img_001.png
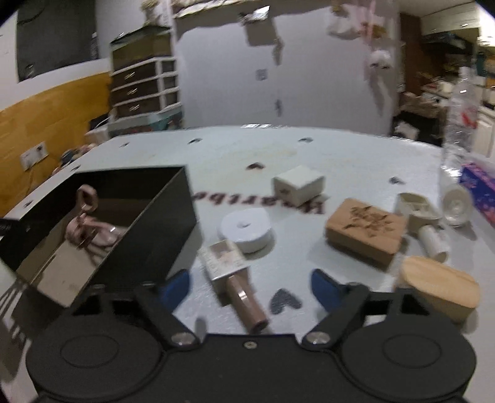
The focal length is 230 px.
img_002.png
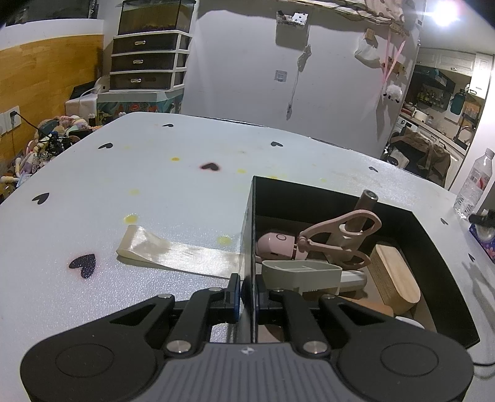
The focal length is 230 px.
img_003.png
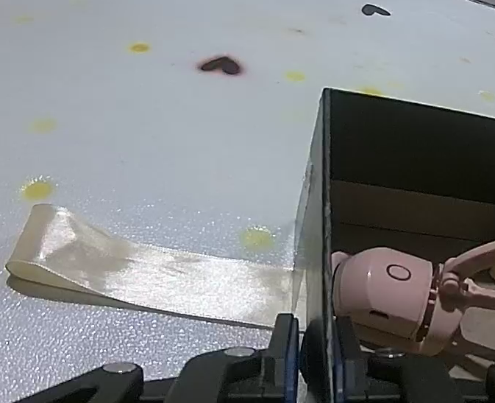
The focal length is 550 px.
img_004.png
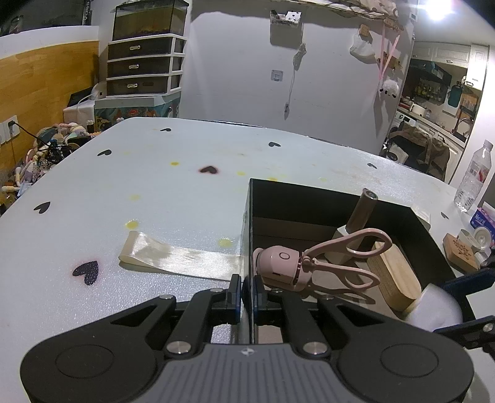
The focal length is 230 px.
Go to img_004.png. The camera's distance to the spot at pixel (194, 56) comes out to 90.5 centimeters.
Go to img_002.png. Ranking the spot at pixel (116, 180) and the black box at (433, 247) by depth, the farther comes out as the spot at pixel (116, 180).
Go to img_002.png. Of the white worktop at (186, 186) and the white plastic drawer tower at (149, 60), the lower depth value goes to the white worktop.
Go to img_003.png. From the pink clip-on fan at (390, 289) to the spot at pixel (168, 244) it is 9.6 centimeters.
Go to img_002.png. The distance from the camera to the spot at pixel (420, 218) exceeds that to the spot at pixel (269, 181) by 16.3 centimeters.
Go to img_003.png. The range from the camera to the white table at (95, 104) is 31.2 centimeters.
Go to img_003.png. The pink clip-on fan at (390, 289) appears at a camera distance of 19.9 centimeters.
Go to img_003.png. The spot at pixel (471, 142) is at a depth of 21.9 centimeters.
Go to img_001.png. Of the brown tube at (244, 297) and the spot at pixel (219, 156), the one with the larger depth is the spot at pixel (219, 156).
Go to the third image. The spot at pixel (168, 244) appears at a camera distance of 23.6 centimeters.
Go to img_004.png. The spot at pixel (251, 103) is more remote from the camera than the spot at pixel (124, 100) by 27.1 centimeters.
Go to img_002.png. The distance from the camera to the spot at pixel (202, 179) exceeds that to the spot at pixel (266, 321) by 22.9 centimeters.
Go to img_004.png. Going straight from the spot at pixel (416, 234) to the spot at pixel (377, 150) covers 114.2 centimeters.
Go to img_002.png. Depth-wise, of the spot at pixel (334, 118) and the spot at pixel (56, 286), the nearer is the spot at pixel (56, 286).
